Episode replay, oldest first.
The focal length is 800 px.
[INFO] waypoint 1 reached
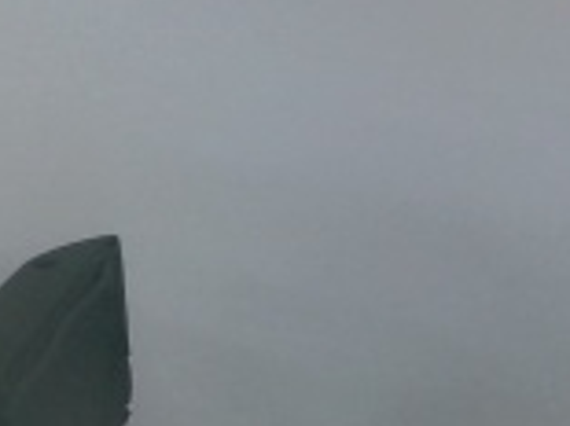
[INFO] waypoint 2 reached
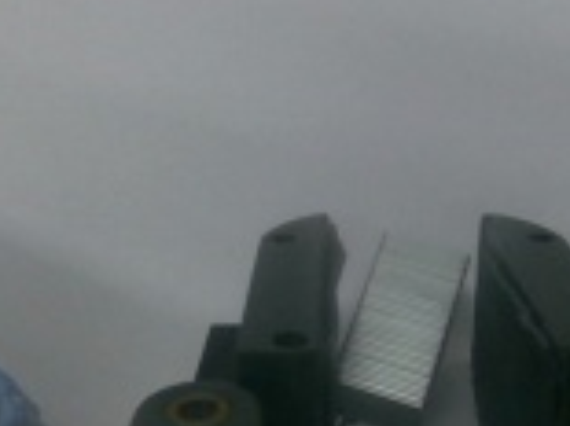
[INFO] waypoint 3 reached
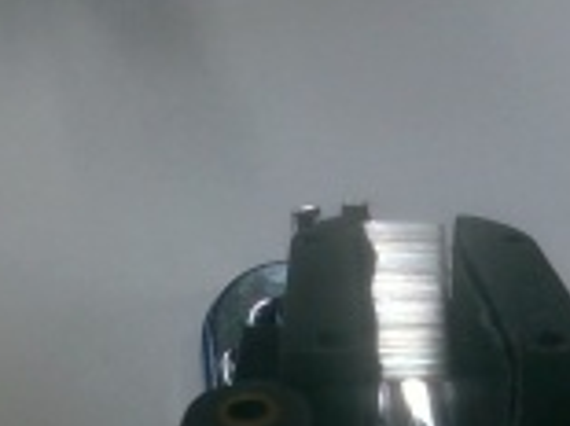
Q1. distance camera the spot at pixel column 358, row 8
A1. Close to 0.236 metres.

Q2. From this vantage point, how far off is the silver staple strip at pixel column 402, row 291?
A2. 0.090 metres.

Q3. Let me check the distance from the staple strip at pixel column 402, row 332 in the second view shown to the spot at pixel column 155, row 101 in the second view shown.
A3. Approximately 0.067 metres.

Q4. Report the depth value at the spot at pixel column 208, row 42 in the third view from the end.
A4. Maybe 0.241 metres.

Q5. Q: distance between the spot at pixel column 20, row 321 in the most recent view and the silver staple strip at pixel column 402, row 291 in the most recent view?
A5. They're about 0.120 metres apart.

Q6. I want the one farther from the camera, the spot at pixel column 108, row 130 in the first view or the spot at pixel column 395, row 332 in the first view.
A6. The spot at pixel column 108, row 130 in the first view is the farther one.

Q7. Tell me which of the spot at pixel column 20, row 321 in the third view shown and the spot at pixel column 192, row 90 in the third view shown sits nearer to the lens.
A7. The spot at pixel column 20, row 321 in the third view shown.

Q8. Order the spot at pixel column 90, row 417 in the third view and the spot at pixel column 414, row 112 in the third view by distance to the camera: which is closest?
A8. That would be the spot at pixel column 90, row 417 in the third view.

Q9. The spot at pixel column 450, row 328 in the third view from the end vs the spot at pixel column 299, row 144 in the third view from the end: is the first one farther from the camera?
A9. no

